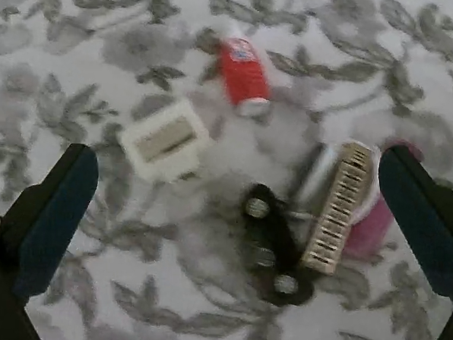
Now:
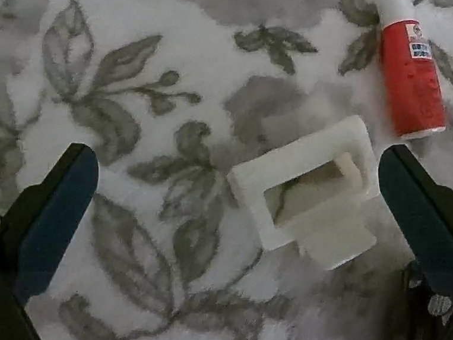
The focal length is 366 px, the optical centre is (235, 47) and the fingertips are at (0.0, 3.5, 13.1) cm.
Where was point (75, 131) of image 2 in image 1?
[54, 140]
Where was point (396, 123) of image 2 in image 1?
[233, 105]
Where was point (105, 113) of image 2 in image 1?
[68, 128]
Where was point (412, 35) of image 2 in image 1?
[236, 49]
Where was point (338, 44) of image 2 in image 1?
[197, 68]
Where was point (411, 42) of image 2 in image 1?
[234, 53]
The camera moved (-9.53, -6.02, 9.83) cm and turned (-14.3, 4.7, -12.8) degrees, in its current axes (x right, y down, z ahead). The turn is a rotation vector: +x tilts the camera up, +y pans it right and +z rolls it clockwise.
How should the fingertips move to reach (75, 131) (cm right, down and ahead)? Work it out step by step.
In image 1: (54, 140)
Lens distortion: significant, but it mostly cancels in the depth
Corrected for the turn = (54, 140) rotated by (14.3, -4.7, 12.8) degrees = (12, 3)
Shift in y = 3 - 131 = -128 px
Pixels from centre = 3 - 47 = -44 px
Depth = (focal length · move down - pixels from centre · move ahead) / shift = (366 · (-6.02) - (-44) · 9.83) / (-128) = (-2203.32 - (-432.52)) / (-128) = -1770.8 / (-128) = 13.8 cm
Right of the camera ≈ -6.6 cm
Down from the camera ≈ 3.5 cm
Offset = (right, down, depth) - fingertips = (-6.6, 3.5, 13.8) - (0.0, 3.5, 13.1) = (-6.6, 0.0, 0.7) cm
If I closed now, would that point be between the fingertips? no
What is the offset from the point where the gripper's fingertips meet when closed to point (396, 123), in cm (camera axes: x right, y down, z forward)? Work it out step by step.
In image 1: (233, 105)
Lens distortion: too large to triangulate
Depth ≈ 14.9 cm
Right of the camera ≈ 7.2 cm
Down from the camera ≈ 3.4 cm
Offset = (right, down, depth) - fingertips = (7.2, 3.4, 14.9) - (0.0, 3.5, 13.1) = (7.2, -0.1, 1.8) cm
If I closed now, would that point be between the fingertips? no
